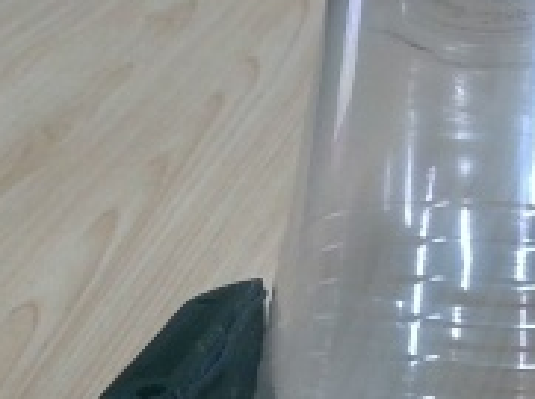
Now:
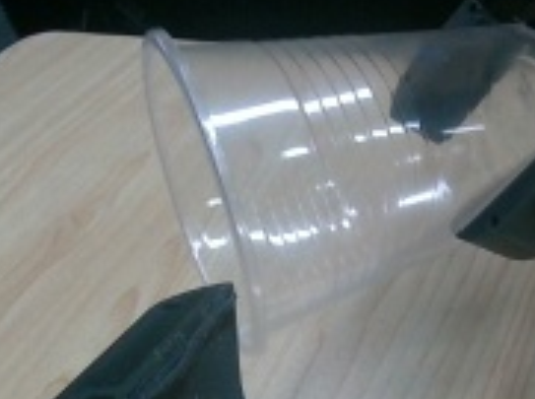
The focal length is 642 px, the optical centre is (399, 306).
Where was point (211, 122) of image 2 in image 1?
moved
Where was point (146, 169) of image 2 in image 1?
[130, 82]
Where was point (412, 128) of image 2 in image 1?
moved
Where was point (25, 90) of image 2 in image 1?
out of view
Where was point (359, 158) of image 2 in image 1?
moved
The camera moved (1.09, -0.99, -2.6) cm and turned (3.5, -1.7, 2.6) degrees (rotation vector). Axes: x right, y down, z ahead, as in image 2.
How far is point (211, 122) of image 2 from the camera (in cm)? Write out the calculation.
Same point in image 1: it moved, so can't triangulate
Depth by eye: about 11.6 cm
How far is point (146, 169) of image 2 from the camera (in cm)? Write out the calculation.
Same point in image 1: (130, 82)
Lens distortion: small
Without the rotation = (130, 82) rotated by (-3.5, 1.7, -2.6) degrees = (148, 139)
Parallax in y = 139 - 169 = -30 px
Pixels from centre = 139 - 306 = -167 px
Depth = (focal length * move down - pixels from centre * move ahead) / parallax = (642 * (-0.99) - (-167) * (-2.6)) / (-30) = (-635.58 - 434.2) / (-30) = -1069.78 / (-30) = 35.7 cm
